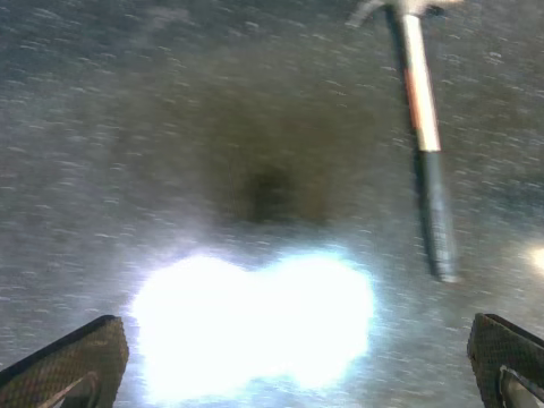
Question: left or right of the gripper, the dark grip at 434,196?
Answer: Right, judging by the image.

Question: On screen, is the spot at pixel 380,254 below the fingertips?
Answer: No.

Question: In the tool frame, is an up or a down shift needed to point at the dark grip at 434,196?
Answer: The gripper should go down.

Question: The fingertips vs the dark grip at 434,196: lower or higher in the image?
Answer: In the image, the fingertips appear lower than the dark grip at 434,196.

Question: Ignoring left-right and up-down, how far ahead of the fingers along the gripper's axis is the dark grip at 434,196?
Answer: Roughly 5.1 in ahead of the tips.

